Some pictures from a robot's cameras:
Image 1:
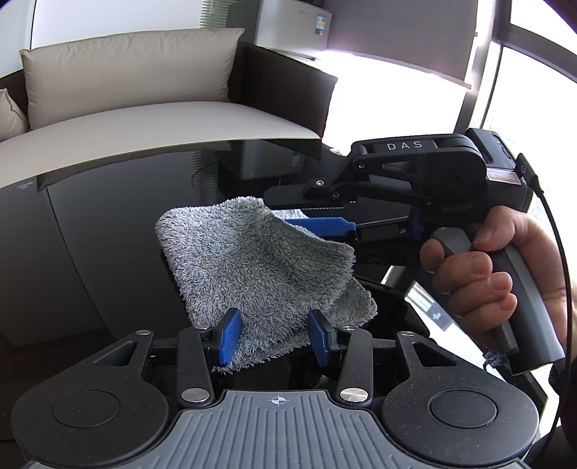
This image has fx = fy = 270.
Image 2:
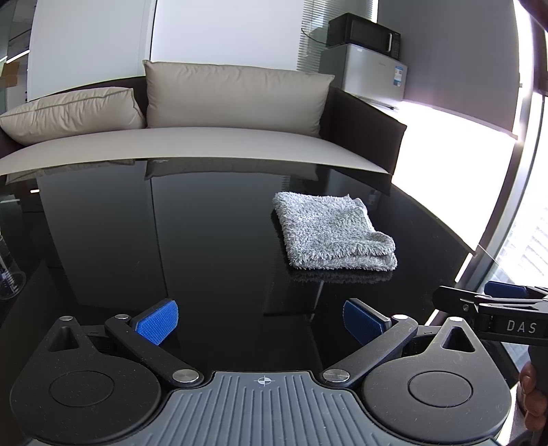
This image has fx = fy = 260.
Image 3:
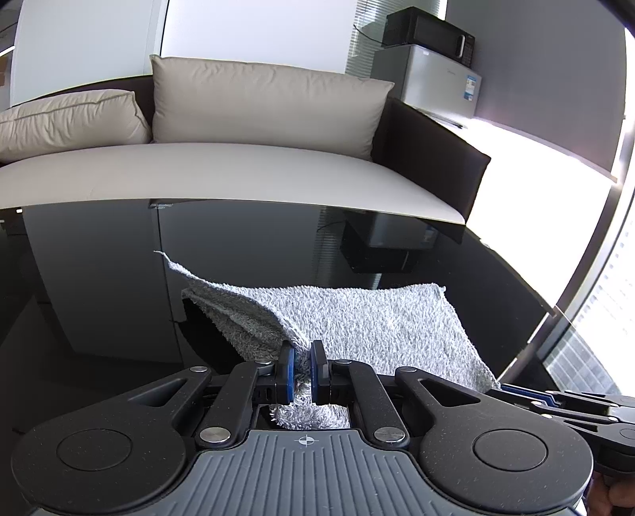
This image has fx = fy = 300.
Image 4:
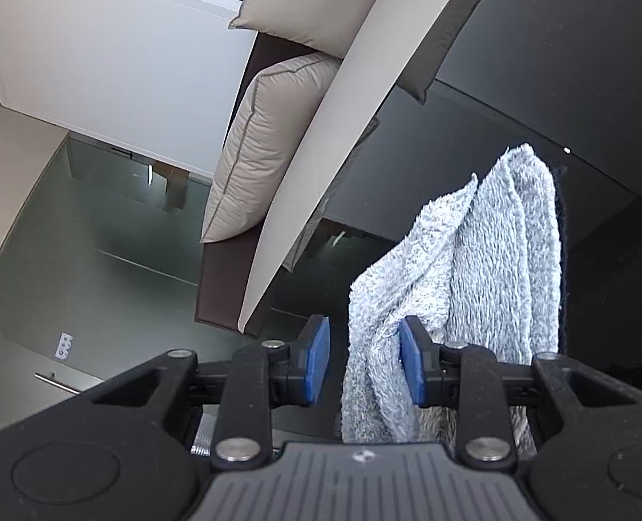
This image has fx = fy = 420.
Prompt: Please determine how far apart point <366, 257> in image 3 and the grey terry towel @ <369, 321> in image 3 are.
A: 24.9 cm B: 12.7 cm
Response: B

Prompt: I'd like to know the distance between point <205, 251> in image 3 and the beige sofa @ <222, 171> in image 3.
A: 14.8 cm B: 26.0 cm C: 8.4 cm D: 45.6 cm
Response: D

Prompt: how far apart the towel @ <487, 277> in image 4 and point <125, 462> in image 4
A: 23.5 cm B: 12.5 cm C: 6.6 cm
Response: B

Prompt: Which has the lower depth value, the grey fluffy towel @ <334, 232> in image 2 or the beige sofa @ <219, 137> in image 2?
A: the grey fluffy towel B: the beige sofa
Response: A

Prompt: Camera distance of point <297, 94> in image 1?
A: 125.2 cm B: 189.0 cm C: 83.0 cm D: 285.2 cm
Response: C

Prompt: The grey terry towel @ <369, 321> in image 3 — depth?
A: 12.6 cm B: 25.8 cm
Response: B

